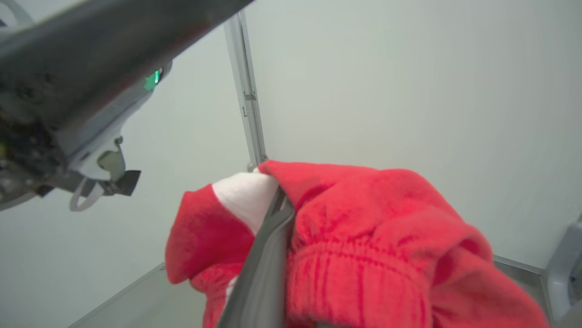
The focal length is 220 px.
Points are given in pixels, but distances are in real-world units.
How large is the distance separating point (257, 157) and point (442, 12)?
0.703 metres

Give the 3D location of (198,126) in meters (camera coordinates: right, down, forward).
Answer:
(-0.278, -0.109, 0.660)

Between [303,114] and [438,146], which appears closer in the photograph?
[438,146]

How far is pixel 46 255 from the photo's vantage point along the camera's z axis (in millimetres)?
454

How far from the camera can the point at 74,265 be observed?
498 mm

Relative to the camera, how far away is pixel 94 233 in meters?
0.518

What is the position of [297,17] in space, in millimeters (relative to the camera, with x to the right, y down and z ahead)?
(16, -422, 637)

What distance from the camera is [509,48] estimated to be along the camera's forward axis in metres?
0.406

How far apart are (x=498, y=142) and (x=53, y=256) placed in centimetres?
101.2

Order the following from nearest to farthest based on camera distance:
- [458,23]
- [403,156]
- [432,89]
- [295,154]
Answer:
[458,23]
[432,89]
[403,156]
[295,154]

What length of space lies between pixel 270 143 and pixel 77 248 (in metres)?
0.644

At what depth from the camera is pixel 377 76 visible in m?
0.571

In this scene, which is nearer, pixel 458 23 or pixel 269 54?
pixel 458 23

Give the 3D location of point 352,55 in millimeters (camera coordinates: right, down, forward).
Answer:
(161, -286, 588)

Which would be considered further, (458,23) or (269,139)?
(269,139)

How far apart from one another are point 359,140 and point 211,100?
463 mm

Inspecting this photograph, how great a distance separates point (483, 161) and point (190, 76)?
0.768 meters

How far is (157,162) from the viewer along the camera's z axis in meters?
0.591

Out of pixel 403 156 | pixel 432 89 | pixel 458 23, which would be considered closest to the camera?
pixel 458 23

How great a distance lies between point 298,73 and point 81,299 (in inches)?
33.22

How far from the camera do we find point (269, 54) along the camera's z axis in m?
0.743

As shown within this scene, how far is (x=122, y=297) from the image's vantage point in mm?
584

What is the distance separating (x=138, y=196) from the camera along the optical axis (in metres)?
0.575
